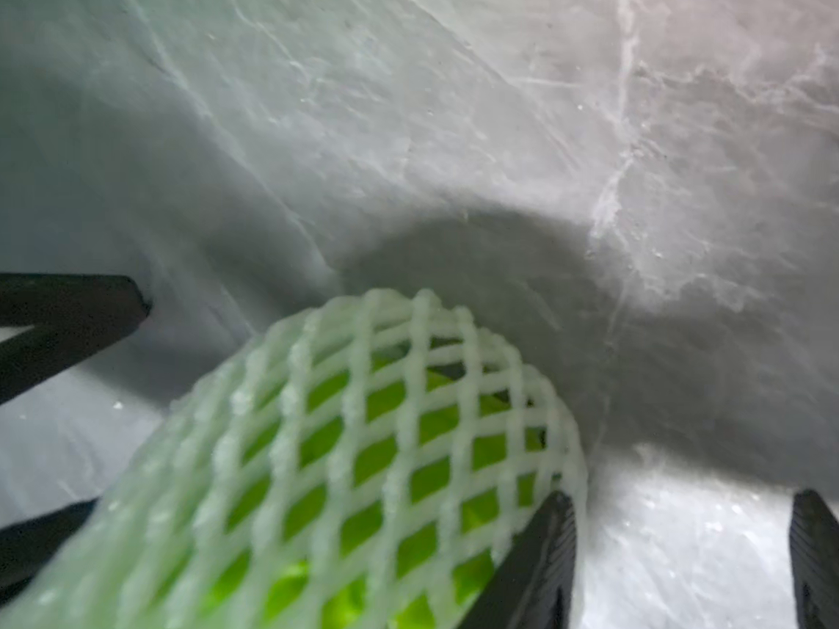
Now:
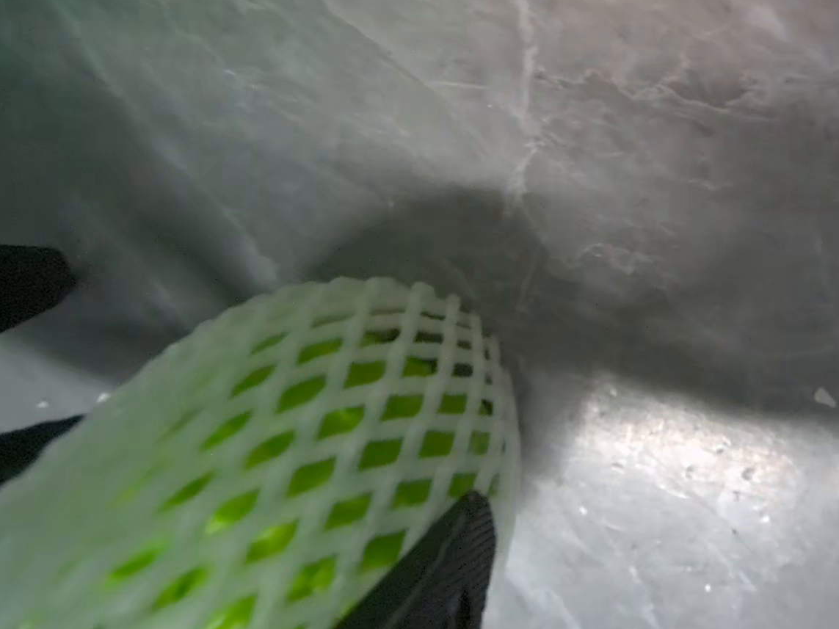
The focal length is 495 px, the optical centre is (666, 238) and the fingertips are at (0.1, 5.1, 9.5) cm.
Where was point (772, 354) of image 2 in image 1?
out of view
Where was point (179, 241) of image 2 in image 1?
[247, 252]
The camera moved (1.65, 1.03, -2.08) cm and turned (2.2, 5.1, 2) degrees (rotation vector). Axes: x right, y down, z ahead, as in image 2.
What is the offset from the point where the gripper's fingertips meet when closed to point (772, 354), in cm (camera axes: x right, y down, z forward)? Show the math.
Same point in image 1: out of view, so can't triangulate
Estimated depth ~ 13.0 cm
Right of the camera = (x - centre x) * depth / focal length = (772 - 666) * 13.0 / 495 = 2.8 cm
Down from the camera = (y - centre y) * depth / focal length = (354 - 238) * 13.0 / 495 = 3.0 cm
From the fingertips = (right, down, depth) - fingertips = (2.8, 3.0, 13.0) - (0.1, 5.1, 9.5) = (2.7, -2.1, 3.5) cm
Between the fingers? no
